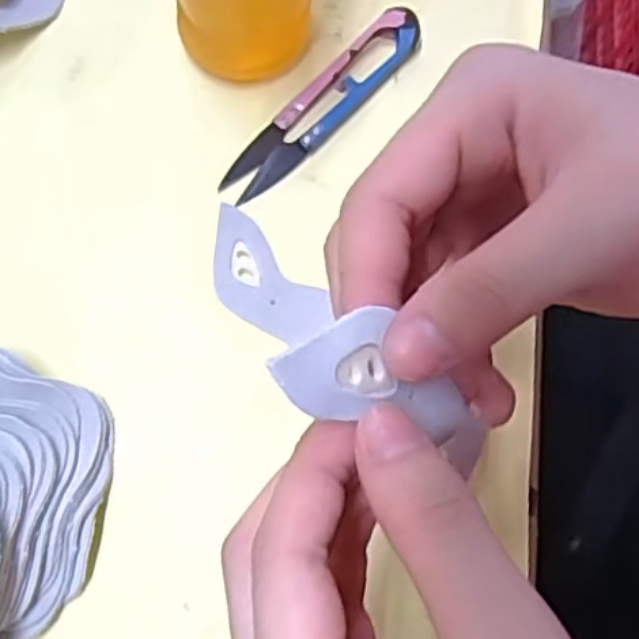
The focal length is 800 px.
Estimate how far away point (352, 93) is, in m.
0.30
